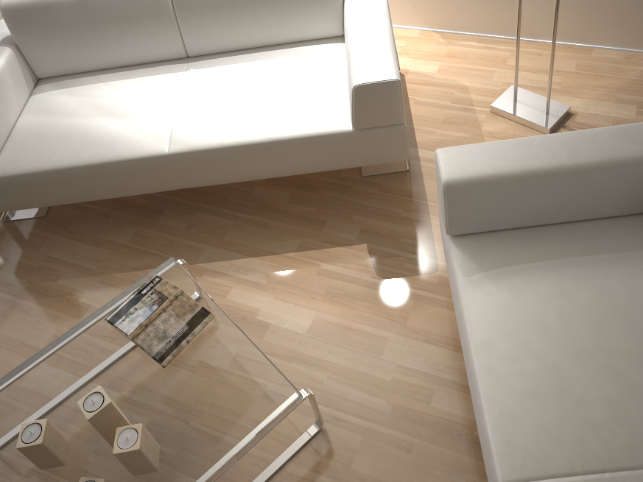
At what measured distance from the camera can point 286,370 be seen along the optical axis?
217 centimetres

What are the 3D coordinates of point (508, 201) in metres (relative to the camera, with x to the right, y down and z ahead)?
(0.53, -0.11, 1.81)

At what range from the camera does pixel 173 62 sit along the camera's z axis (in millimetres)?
2741

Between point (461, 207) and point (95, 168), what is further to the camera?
point (95, 168)

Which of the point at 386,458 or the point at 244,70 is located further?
the point at 244,70

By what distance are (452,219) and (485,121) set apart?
1.06 metres

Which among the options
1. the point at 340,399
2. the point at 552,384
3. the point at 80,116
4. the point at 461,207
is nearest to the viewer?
the point at 552,384

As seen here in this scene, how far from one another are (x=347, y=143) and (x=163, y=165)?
2.26 ft

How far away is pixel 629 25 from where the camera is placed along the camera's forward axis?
281 cm

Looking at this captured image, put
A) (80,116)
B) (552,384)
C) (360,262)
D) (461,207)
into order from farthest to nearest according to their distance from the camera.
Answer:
(80,116), (360,262), (461,207), (552,384)

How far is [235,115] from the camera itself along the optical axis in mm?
2422

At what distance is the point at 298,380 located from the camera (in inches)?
84.1

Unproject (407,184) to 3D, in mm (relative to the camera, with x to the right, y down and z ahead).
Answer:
(349, -229, 2596)

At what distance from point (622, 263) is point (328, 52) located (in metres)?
1.44

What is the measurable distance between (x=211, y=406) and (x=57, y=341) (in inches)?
22.8

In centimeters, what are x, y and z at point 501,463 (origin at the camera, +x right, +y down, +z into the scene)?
(40, 49, 150)

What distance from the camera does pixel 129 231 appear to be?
269 cm

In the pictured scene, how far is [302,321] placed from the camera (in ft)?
7.45

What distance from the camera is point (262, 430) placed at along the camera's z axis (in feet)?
5.86

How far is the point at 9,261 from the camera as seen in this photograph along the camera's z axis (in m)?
2.69

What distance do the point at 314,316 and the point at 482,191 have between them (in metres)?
0.79

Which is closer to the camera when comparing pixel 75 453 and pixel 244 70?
pixel 75 453

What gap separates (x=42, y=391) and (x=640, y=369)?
1.62m
